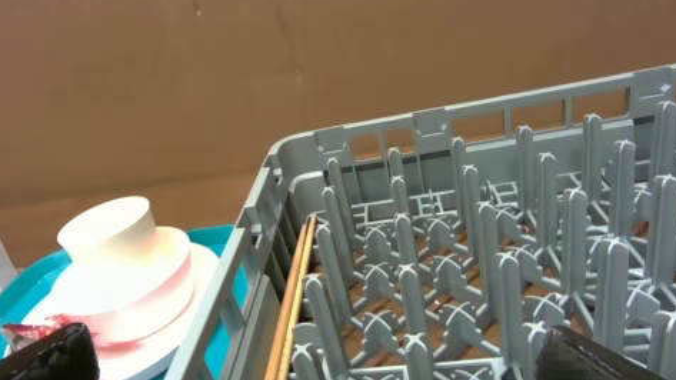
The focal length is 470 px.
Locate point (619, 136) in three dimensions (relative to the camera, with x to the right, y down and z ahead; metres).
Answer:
(0.236, -0.045, 0.399)

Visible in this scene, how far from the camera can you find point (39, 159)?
0.707m

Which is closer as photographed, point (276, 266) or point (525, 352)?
point (525, 352)

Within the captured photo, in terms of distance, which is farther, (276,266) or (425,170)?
(425,170)

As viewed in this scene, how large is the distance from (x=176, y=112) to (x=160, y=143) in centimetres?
6.0

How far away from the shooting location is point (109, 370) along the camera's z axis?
1.139ft

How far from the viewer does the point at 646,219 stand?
0.368 m

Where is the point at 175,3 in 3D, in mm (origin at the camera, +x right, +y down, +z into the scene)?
(-203, -233, 562)

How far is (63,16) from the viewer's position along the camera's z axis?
23.09 inches

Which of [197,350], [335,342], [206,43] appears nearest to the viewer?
[197,350]

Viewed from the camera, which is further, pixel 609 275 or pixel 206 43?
pixel 206 43

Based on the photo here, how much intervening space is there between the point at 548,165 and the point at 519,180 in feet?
0.239

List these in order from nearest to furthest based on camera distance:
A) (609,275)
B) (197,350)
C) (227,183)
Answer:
1. (197,350)
2. (609,275)
3. (227,183)

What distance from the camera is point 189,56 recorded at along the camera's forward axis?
0.593m

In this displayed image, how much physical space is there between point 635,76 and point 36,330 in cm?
53.0

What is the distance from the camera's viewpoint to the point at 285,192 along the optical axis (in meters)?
0.430

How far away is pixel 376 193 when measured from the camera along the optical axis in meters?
0.469

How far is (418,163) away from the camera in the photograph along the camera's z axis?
45.1 centimetres

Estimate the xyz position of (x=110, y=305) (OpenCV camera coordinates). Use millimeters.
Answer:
(-177, 89, 353)

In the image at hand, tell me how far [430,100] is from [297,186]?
0.761 ft

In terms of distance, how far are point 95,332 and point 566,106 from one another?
0.431m

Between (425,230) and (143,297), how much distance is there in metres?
0.247

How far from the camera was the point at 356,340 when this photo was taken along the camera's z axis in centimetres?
33.7
